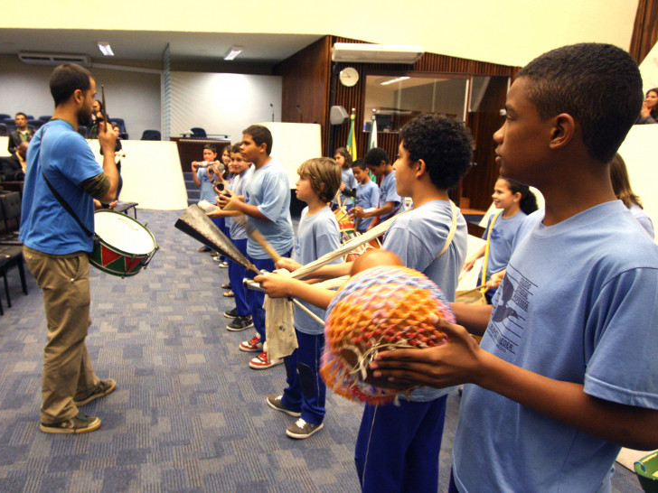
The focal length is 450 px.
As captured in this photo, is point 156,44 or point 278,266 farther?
point 156,44

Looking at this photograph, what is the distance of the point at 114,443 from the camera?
2.39 metres

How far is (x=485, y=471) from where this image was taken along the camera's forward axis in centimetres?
89

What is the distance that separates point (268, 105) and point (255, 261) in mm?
11651

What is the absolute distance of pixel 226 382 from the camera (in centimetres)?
311

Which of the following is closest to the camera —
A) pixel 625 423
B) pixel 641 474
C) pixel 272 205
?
pixel 625 423

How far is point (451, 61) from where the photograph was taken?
32.7 ft

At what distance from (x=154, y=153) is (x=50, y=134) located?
8215 millimetres

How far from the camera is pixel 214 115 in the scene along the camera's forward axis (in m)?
13.8

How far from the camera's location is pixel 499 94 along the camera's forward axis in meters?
10.3

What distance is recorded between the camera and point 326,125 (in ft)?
32.4

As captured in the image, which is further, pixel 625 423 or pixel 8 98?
pixel 8 98

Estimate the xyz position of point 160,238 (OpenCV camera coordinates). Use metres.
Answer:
(-2.76, -0.13, 7.33)

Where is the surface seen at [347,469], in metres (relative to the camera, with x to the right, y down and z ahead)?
(0.09, 1.14, 2.32)

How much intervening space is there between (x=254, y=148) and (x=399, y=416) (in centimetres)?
239

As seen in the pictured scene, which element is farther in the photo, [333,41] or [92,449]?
[333,41]

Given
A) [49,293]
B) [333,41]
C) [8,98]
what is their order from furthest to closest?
1. [8,98]
2. [333,41]
3. [49,293]

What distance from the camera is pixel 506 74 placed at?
10.2 m

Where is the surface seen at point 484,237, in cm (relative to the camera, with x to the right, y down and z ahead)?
(136, -8, 405)

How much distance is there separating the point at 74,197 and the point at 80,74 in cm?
63

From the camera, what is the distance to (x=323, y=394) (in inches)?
104

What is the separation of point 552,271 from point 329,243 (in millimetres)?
1631

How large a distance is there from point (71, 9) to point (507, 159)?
11222mm
